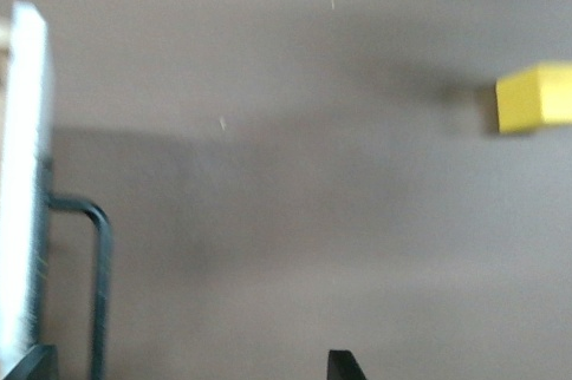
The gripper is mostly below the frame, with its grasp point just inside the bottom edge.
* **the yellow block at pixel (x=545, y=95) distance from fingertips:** 0.42 m.
